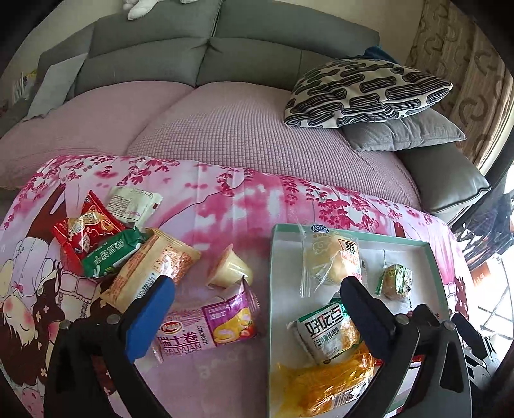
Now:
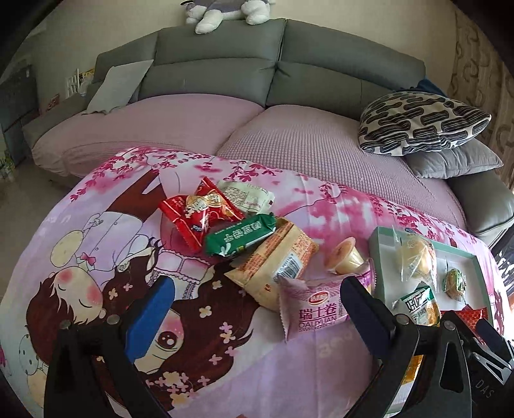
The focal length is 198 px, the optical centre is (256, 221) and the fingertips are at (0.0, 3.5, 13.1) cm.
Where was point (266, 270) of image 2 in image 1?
[127, 293]
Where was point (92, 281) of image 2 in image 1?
[24, 307]
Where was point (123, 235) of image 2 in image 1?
[36, 260]
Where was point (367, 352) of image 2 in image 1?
[259, 376]
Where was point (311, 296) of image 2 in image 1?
[162, 325]
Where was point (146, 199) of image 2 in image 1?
[52, 220]
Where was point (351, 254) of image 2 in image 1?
[227, 266]
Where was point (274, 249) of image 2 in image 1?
[135, 270]
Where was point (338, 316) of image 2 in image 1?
[202, 344]
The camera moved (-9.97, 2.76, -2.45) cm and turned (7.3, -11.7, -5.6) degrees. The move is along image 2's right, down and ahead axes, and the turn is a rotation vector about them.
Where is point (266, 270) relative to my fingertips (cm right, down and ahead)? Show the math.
Match in image 1: (127, 293)
Lens distortion: too large to triangulate
Depth by eye ≈ 17.4 cm
Right of the camera = (x - centre x) × depth / focal length = (266 - 256) × 17.4 / 198 = 0.9 cm
Down from the camera = (y - centre y) × depth / focal length = (270 - 221) × 17.4 / 198 = 4.3 cm
From the fingertips = (right, down, depth) - fingertips = (0.9, 4.3, 17.4) - (0.0, 3.5, 13.1) = (0.9, 0.8, 4.3) cm
Between the fingers? no
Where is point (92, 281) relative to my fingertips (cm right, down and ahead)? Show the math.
Match in image 1: (24, 307)
Lens distortion: too large to triangulate
Depth by eye ≈ 16.5 cm
Right of the camera ≈ -19.3 cm
Down from the camera ≈ 7.1 cm
From the fingertips = (right, down, depth) - fingertips = (-19.3, 7.1, 16.5) - (0.0, 3.5, 13.1) = (-19.3, 3.6, 3.4) cm
Between the fingers? no
